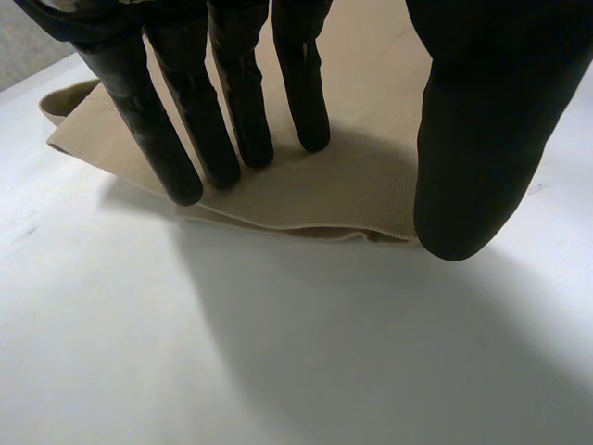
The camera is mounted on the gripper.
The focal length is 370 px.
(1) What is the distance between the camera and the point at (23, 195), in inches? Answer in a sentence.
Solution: From where the picture was taken, the point at (23, 195) is about 10.2 in away.
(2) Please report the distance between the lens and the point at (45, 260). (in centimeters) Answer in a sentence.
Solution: From the viewpoint of this photo, the point at (45, 260) is 18.8 cm away.
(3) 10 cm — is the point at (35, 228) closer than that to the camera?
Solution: no
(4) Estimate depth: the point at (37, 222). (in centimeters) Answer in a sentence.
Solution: From where the picture was taken, the point at (37, 222) is about 22.1 cm away.
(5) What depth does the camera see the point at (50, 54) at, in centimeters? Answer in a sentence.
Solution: The range from the camera to the point at (50, 54) is 64.2 cm.
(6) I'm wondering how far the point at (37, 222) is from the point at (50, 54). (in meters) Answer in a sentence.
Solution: A straight line from the point at (50, 54) to the point at (37, 222) would be 0.589 m long.
